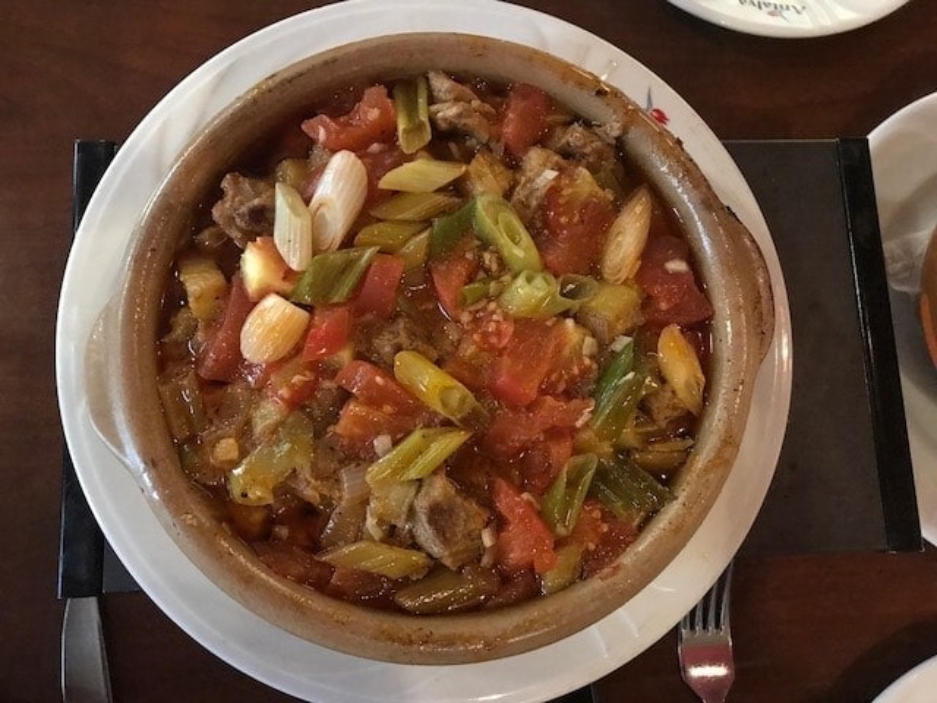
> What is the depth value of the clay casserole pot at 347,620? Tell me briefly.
The camera is 46.1cm from the clay casserole pot at 347,620.
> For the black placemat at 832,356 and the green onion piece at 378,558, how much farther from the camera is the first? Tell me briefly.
My estimate is 10.0cm.
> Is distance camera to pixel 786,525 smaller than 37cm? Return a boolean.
False
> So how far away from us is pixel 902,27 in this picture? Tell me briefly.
62.1cm.
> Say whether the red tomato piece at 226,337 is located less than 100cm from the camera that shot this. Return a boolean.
True
